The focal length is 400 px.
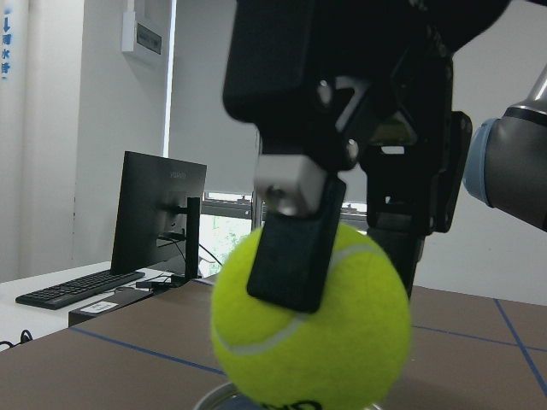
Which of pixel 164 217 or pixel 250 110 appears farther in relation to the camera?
pixel 164 217

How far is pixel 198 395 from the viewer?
538 mm

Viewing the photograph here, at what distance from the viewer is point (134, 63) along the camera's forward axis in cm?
242.8

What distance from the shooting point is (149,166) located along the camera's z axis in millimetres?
1055

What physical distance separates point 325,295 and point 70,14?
244.7 centimetres

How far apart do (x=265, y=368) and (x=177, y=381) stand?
0.519 meters

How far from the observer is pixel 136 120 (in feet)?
8.132

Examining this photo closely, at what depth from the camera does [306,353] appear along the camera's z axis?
11.1 cm

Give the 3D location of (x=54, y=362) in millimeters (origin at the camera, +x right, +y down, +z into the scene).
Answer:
(-330, 235, 595)

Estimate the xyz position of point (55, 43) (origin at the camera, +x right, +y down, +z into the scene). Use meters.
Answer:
(-1.156, -0.867, 2.092)

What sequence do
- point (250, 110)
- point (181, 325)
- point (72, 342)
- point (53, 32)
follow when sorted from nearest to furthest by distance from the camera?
point (250, 110) < point (72, 342) < point (181, 325) < point (53, 32)

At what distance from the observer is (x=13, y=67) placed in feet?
6.795

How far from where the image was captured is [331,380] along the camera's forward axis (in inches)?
4.40

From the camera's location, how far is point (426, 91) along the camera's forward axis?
0.525 feet

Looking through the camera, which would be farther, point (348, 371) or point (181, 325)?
point (181, 325)

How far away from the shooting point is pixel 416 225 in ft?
0.575

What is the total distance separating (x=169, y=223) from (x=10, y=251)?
152.8 centimetres

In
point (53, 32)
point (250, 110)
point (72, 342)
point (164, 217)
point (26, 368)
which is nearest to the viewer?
point (250, 110)

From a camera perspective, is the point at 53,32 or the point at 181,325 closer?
the point at 181,325

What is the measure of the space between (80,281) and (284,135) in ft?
4.545

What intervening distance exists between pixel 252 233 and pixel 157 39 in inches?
108.16

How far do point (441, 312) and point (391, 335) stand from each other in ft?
3.273

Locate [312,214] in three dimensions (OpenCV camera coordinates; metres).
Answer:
(0.011, 0.002, 0.109)
